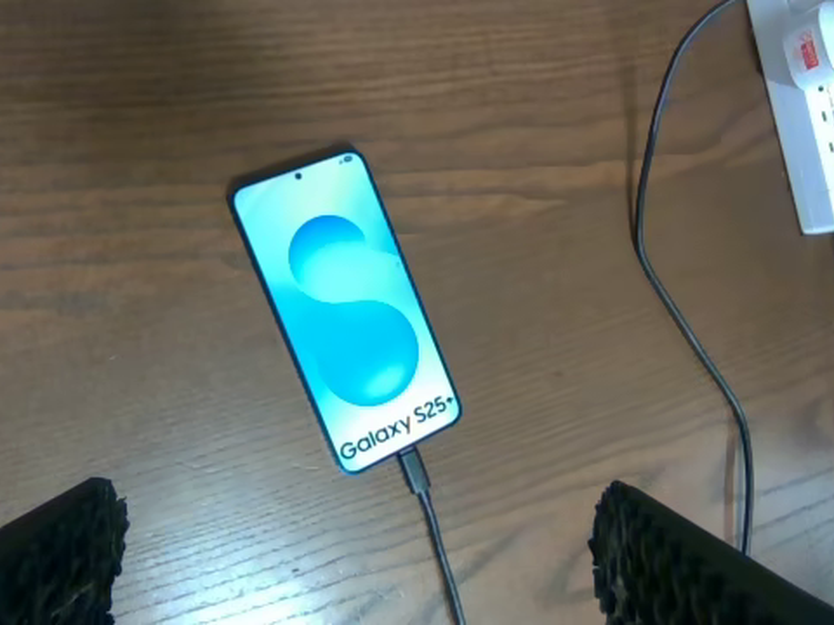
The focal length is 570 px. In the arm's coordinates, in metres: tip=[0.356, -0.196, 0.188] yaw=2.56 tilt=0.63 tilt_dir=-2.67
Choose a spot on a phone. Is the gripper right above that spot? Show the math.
Phone: at (308, 205)
Going straight down, the gripper lands at: (227, 410)
Offset right in the image ≈ 0.036 m
Offset up in the image ≈ 0.104 m
Image right, in the arm's axes = (cos(yaw), sin(yaw)) = (cos(2.56), sin(2.56)) = (-0.836, 0.549)
Image up, in the arm's axes = (-sin(yaw), cos(yaw)) = (-0.549, -0.836)
Move = offset right · image right + offset up · image up = 0.036 · (-0.836, 0.549) + 0.104 · (-0.549, -0.836) = (-0.087, -0.067) m
New position = tip + move = (0.356, -0.196) + (-0.087, -0.067) = (0.269, -0.263) m
Length of the move = √((-0.087)² + (-0.067)²) = 0.110 m
Lined up (within 0.02 m)? 0.110 ≥ 0.02, so no
